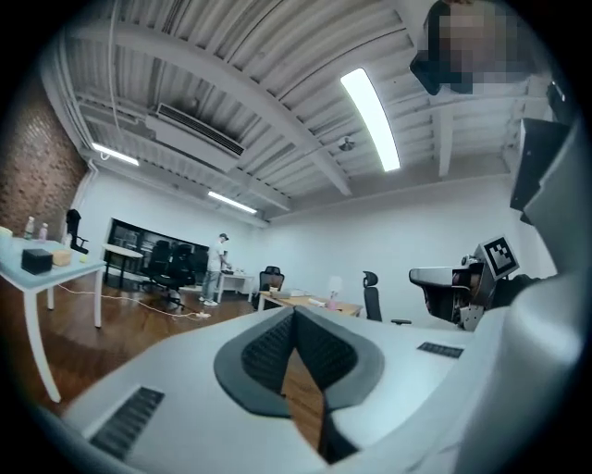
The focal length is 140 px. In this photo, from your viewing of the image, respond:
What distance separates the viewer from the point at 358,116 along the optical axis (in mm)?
1904

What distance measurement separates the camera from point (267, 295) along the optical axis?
229.6 cm

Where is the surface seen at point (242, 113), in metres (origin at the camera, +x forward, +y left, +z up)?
(2.102, 1.045, 2.379)

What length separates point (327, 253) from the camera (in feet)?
13.003

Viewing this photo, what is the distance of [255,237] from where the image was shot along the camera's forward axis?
21.497 feet

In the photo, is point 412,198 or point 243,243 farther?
point 243,243

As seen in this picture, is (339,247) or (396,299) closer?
(396,299)

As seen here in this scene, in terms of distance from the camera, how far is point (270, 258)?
558.7cm

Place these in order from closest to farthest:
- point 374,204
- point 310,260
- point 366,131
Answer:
point 366,131
point 374,204
point 310,260

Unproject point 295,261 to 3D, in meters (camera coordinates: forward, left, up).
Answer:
(4.703, 0.050, -0.850)

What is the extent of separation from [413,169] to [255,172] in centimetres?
425.4

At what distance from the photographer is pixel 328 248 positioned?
156.42 inches

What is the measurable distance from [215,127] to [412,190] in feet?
15.454

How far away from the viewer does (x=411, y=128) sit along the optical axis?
1.771m

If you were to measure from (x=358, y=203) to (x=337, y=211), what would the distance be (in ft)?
2.201

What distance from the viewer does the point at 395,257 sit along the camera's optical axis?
275.0 centimetres

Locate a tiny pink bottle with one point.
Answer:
[330, 299]

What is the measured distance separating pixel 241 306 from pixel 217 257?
5.747 feet
